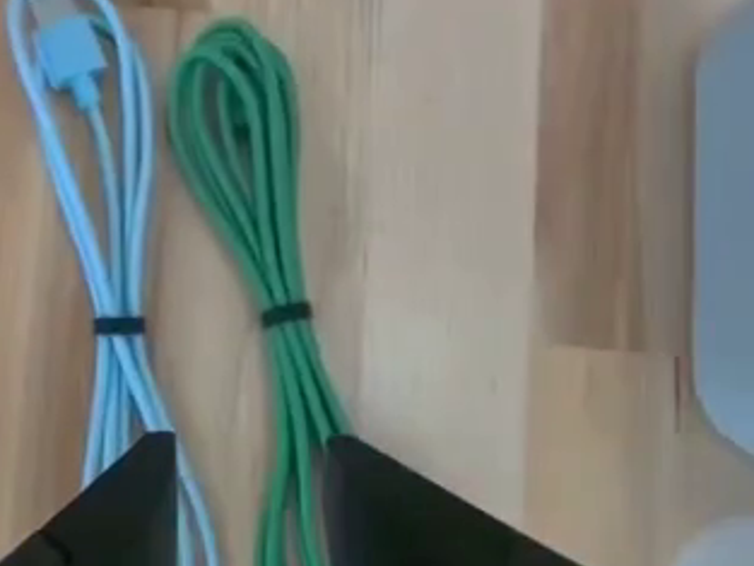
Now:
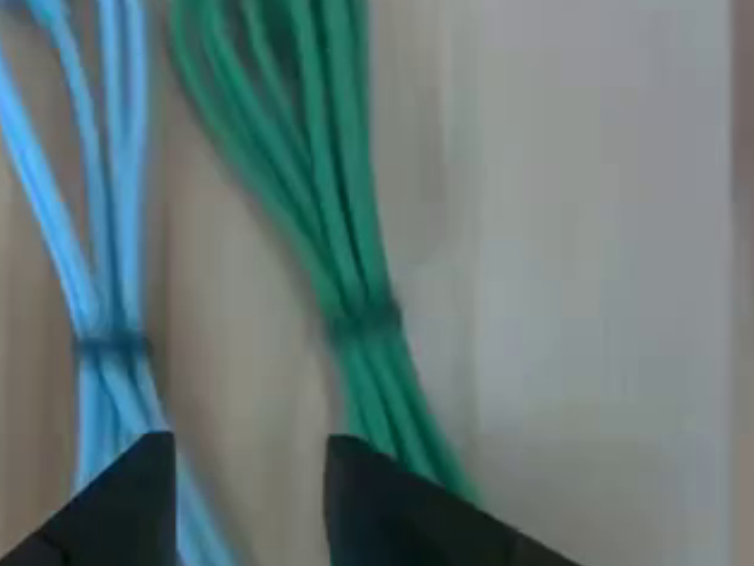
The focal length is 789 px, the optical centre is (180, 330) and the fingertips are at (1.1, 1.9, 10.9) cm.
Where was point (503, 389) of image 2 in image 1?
[379, 372]
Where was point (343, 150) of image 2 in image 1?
[278, 214]
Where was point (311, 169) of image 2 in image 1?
[257, 223]
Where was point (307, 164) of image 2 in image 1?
[255, 219]
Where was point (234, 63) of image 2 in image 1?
[210, 147]
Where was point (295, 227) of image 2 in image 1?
[247, 259]
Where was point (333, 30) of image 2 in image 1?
[275, 131]
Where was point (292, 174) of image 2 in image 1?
[246, 225]
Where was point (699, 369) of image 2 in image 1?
[508, 366]
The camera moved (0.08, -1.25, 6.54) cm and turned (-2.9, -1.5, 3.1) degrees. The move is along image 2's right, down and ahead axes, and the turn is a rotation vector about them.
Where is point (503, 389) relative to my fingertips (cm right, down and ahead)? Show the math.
Match in image 1: (379, 372)
Lens distortion: small
Without the rotation = (379, 372) rotated by (2.9, 1.5, -3.1) degrees = (402, 321)
Disparity in x = 402 - 503 = -101 px
Pixels from centre = 402 - 180 = 222 px
Depth = (focal length * move right - pixels from centre * move ahead) / disparity = (789 * 0.08 - 222 * 6.54) / (-101) = (63.12 - 1451.88) / (-101) = -1388.76 / (-101) = 13.8 cm
Right of the camera = (x - centre x) * depth / focal length = (503 - 180) * 13.8 / 789 = 5.6 cm
Down from the camera = (y - centre y) * depth / focal length = (389 - 330) * 13.8 / 789 = 1.0 cm
From the fingertips = (right, down, depth) - fingertips = (5.6, 1.0, 13.8) - (1.1, 1.9, 10.9) = (4.5, -0.9, 2.9) cm
Between the fingers? no
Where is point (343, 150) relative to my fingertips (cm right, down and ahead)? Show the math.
Match in image 1: (278, 214)
Lens distortion: small
Without the rotation = (278, 214) rotated by (2.9, 1.5, -3.1) degrees = (292, 167)
Disparity in x = 292 - 343 = -51 px
Pixels from centre = 292 - 180 = 112 px
Depth = (focal length * move right - pixels from centre * move ahead) / disparity = (789 * 0.08 - 112 * 6.54) / (-51) = (63.12 - 732.48) / (-51) = -669.36 / (-51) = 13.1 cm
Right of the camera = (x - centre x) * depth / focal length = (343 - 180) * 13.1 / 789 = 2.7 cm
Down from the camera = (y - centre y) * depth / focal length = (150 - 330) * 13.1 / 789 = -3.0 cm
From the fingertips = (right, down, depth) - fingertips = (2.7, -3.0, 13.1) - (1.1, 1.9, 10.9) = (1.6, -4.9, 2.2) cm
Between the fingers? no
